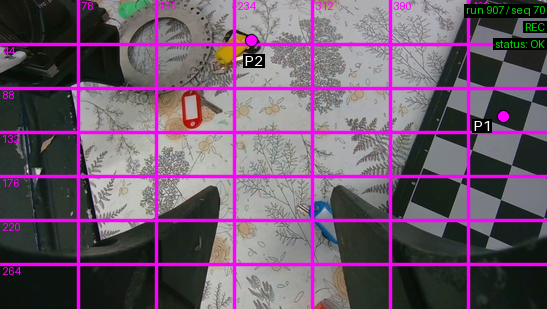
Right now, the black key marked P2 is 9.9 inches from the gripper tips.
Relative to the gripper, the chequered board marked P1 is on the right.
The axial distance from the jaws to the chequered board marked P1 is 4.9 inches.
